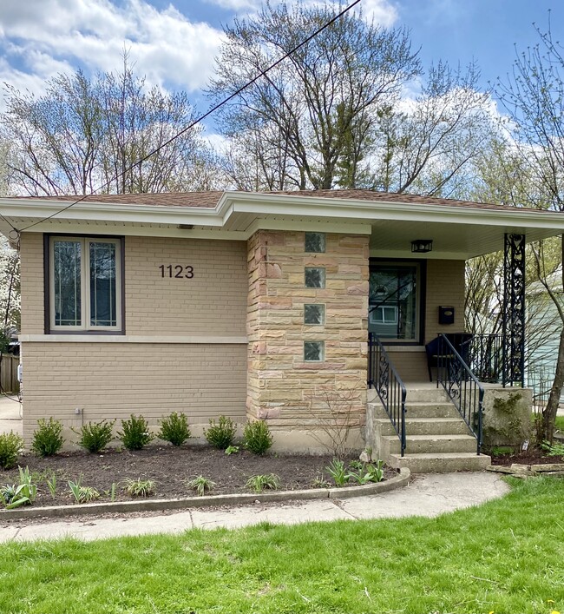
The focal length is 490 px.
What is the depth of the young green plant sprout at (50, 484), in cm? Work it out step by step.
Endpoints: (53, 473), (53, 498)
Real span ≈ 26.2 cm
Span in the image = 498 - 473 = 25 px
Depth = focal length * real span / span in the image = 490 * 26.2 / 25 = 513.5 cm
